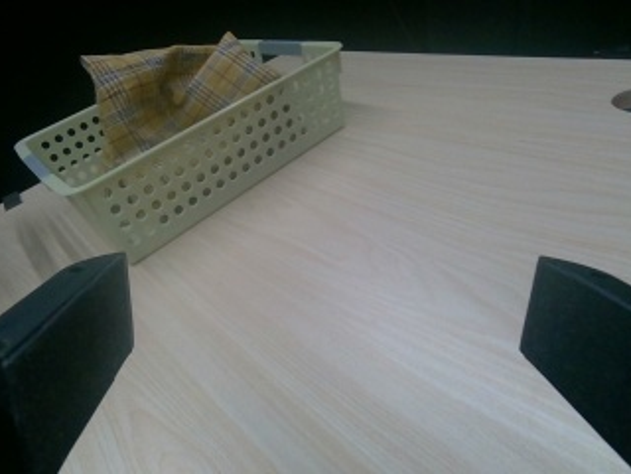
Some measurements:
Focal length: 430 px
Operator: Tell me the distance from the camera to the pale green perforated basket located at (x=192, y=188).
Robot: 36.3 cm
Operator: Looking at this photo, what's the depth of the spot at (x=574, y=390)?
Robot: 7.8 cm
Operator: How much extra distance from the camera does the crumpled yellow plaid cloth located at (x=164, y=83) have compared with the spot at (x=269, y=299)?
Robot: 9.1 cm
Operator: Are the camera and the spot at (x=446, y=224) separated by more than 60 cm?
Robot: No
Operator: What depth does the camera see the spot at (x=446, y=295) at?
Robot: 26.1 cm
